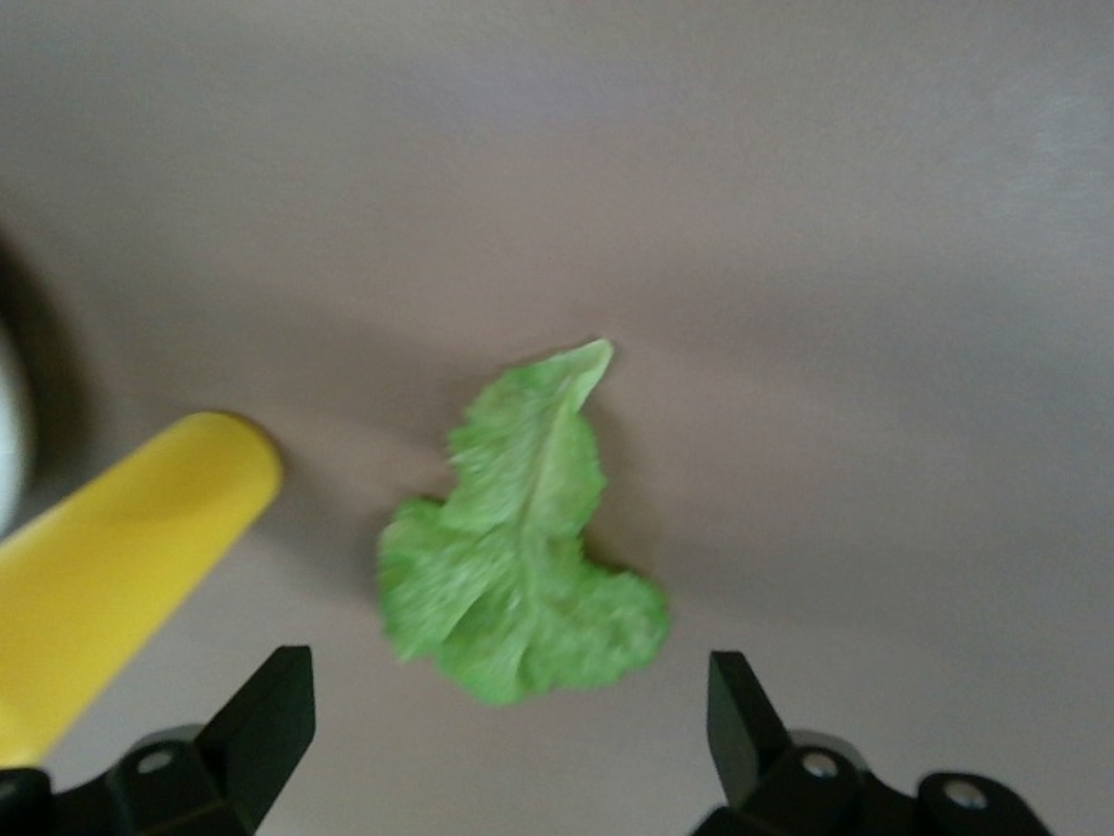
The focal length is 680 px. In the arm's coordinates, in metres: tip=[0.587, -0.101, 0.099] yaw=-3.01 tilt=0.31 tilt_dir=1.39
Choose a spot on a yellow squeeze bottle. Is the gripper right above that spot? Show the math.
Yellow squeeze bottle: at (98, 570)
Going straight down, the gripper lands at: (552, 488)
Offset right in the picture ≈ -0.122 m
Offset up in the picture ≈ 0.007 m, after correcting for the viewing angle (in raw pixels, the point is below the landing spot)
Picture right, in the arm's axes = (cos(yaw), sin(yaw)) = (cos(-3.01), sin(-3.01)) = (-0.991, -0.131)
Picture up, in the arm's axes = (-sin(yaw), cos(yaw)) = (0.131, -0.991)
Move = offset right · picture right + offset up · picture up = -0.122 · (-0.991, -0.131) + 0.007 · (0.131, -0.991) = (0.122, 0.009) m
New position = tip + move = (0.587, -0.101) + (0.122, 0.009) = (0.709, -0.092) m
Length of the move = √(0.122² + 0.009²) = 0.122 m
Lined up (within 0.02 m)? 0.122 ≥ 0.02, so no
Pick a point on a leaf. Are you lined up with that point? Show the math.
Leaf: at (493, 593)
Going straight down, the gripper lands at: (552, 488)
Offset right in the picture ≈ -0.026 m
Offset up in the picture ≈ -0.054 m
Picture right, in the arm's axes = (cos(yaw), sin(yaw)) = (cos(-3.01), sin(-3.01)) = (-0.991, -0.131)
Picture up, in the arm's axes = (-sin(yaw), cos(yaw)) = (0.131, -0.991)
Move = offset right · picture right + offset up · picture up = -0.026 · (-0.991, -0.131) + (-0.054) · (0.131, -0.991) = (0.019, 0.057) m
New position = tip + move = (0.587, -0.101) + (0.019, 0.057) = (0.606, -0.044) m
Length of the move = √(0.019² + 0.057²) = 0.060 m
Lined up (within 0.02 m)? 0.060 ≥ 0.02, so no
